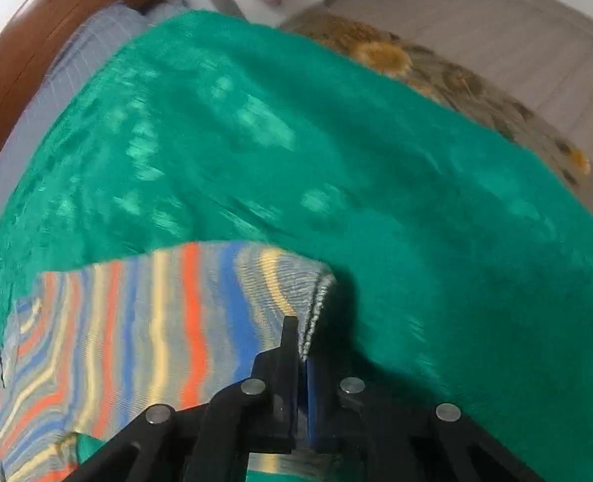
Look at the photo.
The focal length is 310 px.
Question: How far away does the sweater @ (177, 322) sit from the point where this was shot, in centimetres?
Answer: ~15.8 cm

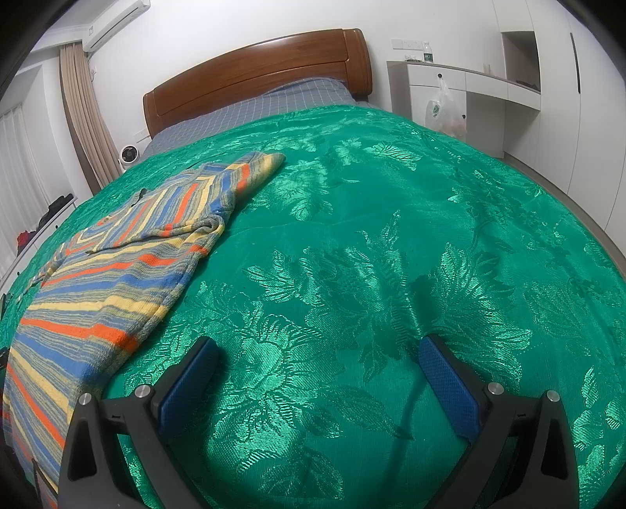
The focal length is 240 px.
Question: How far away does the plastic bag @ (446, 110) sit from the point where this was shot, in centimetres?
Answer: ~109.0 cm

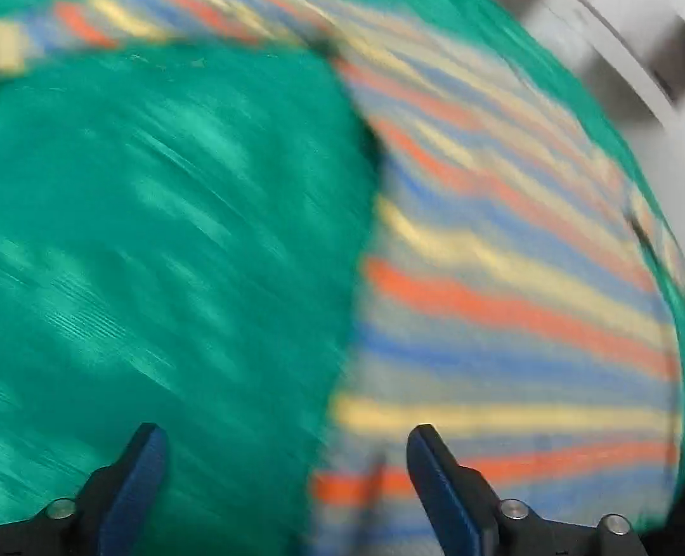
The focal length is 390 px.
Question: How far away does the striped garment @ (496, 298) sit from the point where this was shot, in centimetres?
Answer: ~17.8 cm

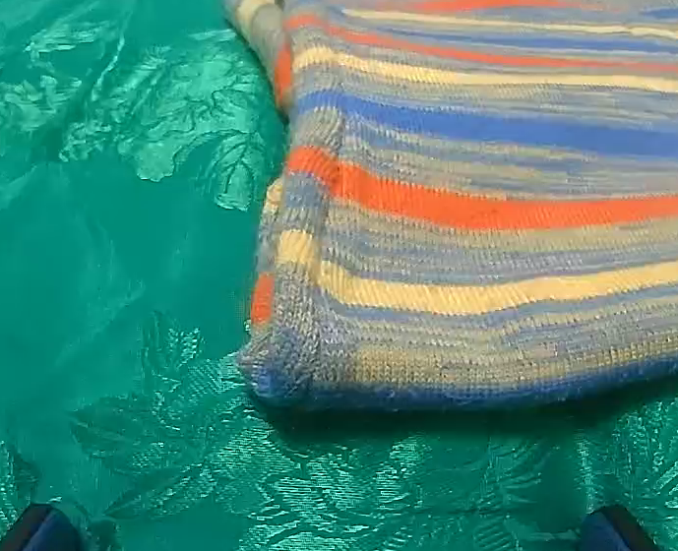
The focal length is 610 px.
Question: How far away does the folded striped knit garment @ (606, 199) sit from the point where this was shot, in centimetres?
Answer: ~13.0 cm

